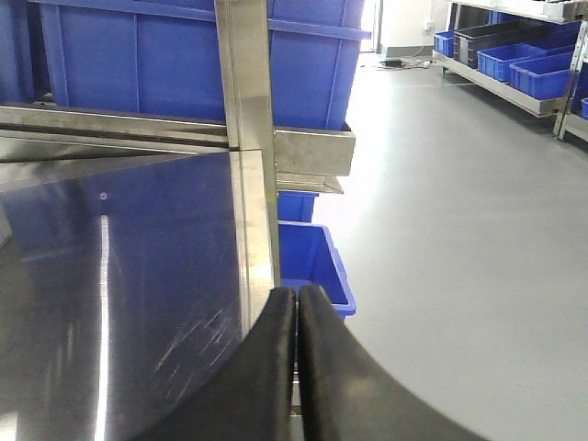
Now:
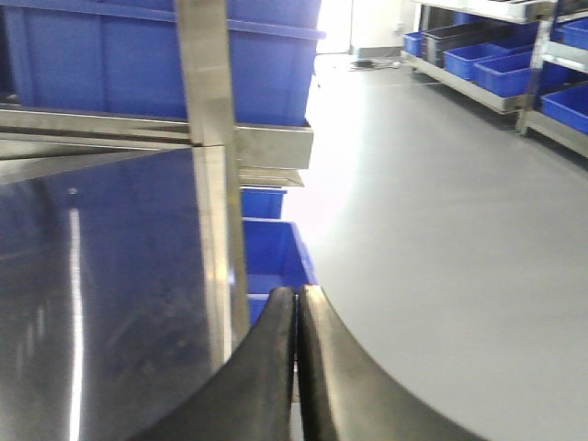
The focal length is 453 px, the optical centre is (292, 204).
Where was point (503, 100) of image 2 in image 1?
[540, 103]
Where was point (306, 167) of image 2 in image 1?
[346, 174]
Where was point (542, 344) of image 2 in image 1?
[583, 361]
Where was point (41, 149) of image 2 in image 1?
[76, 150]
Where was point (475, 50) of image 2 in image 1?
[510, 50]
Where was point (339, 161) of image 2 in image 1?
[367, 163]
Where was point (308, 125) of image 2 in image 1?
[348, 129]
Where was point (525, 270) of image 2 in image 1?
[564, 282]
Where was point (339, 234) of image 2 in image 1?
[368, 239]
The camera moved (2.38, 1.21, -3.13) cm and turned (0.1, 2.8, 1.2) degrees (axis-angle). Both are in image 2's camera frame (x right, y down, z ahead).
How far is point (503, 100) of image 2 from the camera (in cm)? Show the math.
Same point in image 1: (540, 103)
Lens distortion: small
Corrected for the turn = (540, 103) rotated by (-0.1, -2.8, -1.2) degrees = (510, 102)
Parallax in x = 510 - 503 = 7 px, too small to triangulate
Estimated depth ~ 291.3 cm
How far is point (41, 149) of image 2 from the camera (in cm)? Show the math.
Same point in image 1: (76, 150)
Lens distortion: small
Corrected for the turn = (76, 150) rotated by (-0.1, -2.8, -1.2) degrees = (47, 154)
Parallax in x = 47 - 41 = 6 px, too small to triangulate
Estimated depth ~ 64.2 cm
